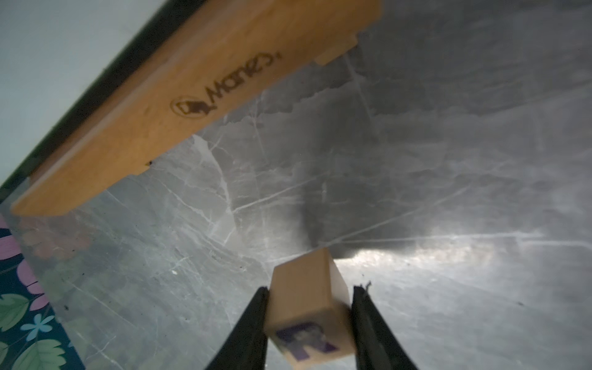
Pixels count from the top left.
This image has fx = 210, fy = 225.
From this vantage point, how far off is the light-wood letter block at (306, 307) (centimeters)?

7.6 centimeters

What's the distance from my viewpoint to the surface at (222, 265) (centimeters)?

15.4 centimeters

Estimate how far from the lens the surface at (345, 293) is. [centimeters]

9.4 centimeters

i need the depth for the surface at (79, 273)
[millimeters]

234 millimeters

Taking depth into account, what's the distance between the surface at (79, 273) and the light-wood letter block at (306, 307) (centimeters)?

30.4 centimeters

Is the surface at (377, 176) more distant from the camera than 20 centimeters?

No

